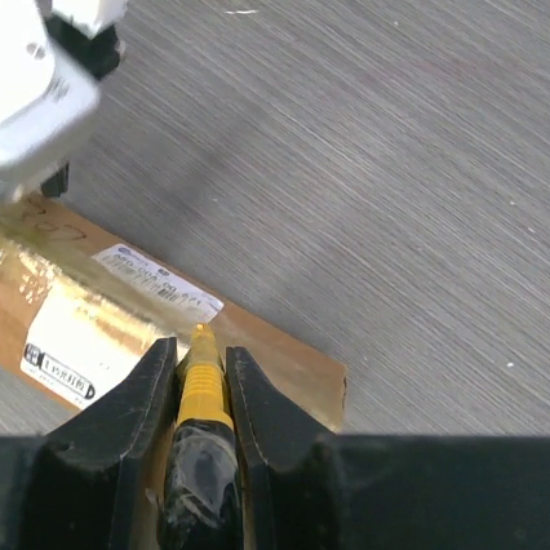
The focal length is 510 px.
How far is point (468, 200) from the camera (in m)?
0.339
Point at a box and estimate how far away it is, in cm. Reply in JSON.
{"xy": [50, 296], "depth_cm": 25.4}
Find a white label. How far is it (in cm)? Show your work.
Location: (125, 264)
Opposite edges: (103, 250), (215, 315)
Size in the image = √((215 - 103)² + (315 - 250)²) = 129 px
Real size ≈ 7.6 cm
Distance = focal length · real size / size in the image = 510 · 7.6 / 129 = 30.0 cm
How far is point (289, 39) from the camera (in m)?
0.366
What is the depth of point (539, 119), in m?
0.345
